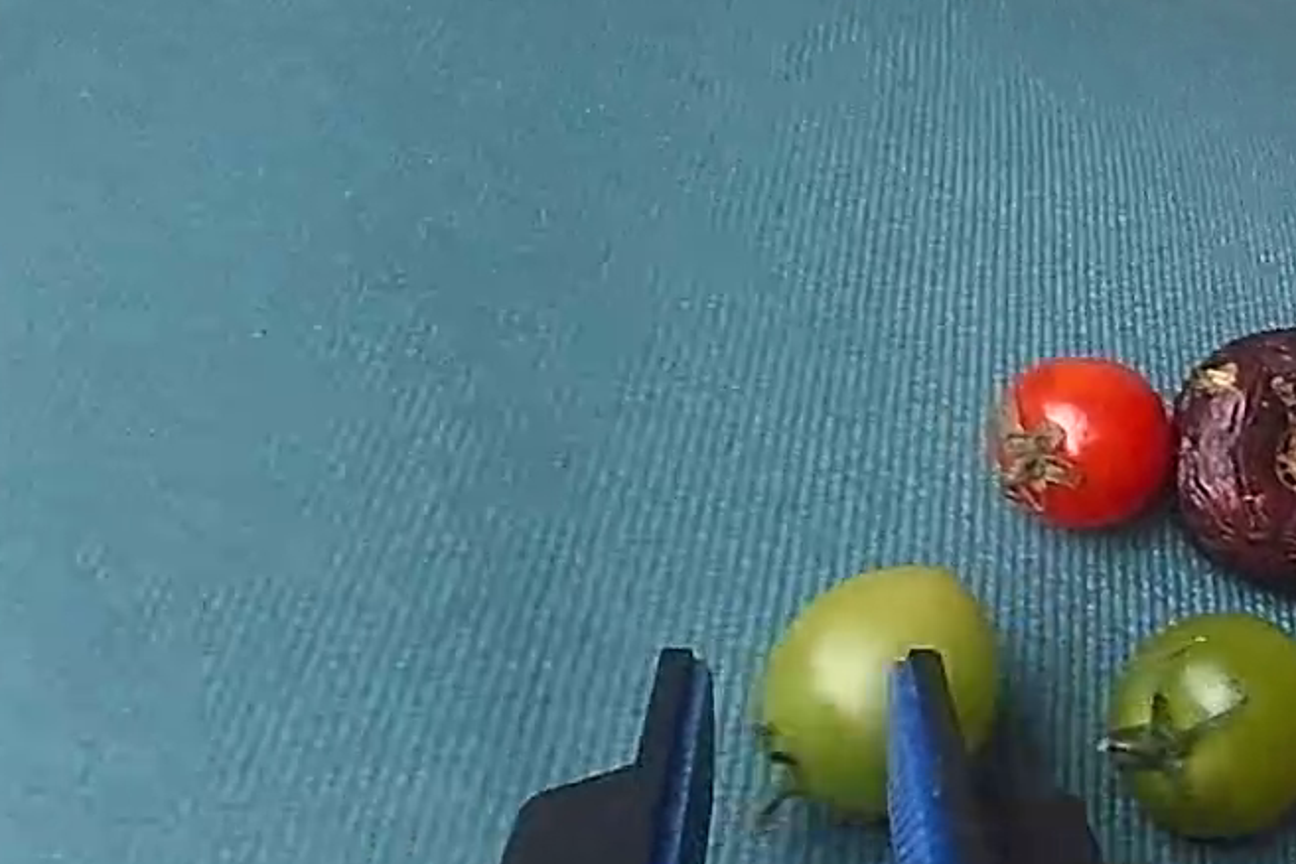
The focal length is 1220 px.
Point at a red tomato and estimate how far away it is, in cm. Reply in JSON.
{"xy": [1081, 442], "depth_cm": 17.7}
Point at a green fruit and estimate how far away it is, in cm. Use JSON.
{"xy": [1224, 719], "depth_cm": 14.3}
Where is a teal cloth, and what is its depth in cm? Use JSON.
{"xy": [139, 389], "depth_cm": 17.3}
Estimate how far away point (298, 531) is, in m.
0.163
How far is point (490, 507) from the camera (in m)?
0.172
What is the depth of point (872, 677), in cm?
14.2
